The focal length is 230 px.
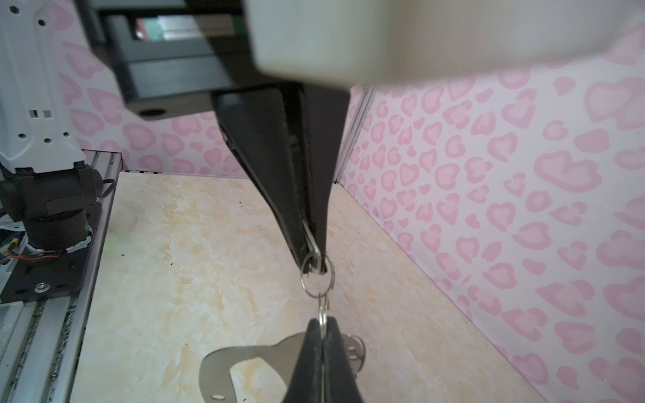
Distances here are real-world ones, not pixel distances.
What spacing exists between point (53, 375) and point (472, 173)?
81.6cm

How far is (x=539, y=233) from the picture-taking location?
487 mm

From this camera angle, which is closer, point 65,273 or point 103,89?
point 65,273

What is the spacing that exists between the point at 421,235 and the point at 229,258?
21.66 inches

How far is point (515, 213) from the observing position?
0.520 meters

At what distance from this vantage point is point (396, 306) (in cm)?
51.2

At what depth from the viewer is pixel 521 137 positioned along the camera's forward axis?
1.688 ft

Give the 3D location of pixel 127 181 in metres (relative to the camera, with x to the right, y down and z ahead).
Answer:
(-0.456, -0.047, 0.534)

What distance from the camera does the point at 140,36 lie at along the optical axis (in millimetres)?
61

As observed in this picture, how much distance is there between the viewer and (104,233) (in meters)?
0.410

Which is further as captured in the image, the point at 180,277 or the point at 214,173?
the point at 214,173

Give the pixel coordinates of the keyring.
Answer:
(240, 354)

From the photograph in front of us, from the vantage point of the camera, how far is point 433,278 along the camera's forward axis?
0.666 m

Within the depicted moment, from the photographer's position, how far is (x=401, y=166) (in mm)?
759

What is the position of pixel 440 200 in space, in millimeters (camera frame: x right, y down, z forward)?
(348, -6, 653)

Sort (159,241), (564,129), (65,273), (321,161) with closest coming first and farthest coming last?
(321,161) → (65,273) → (159,241) → (564,129)

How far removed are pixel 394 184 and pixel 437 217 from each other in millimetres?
176

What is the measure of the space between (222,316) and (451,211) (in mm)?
605
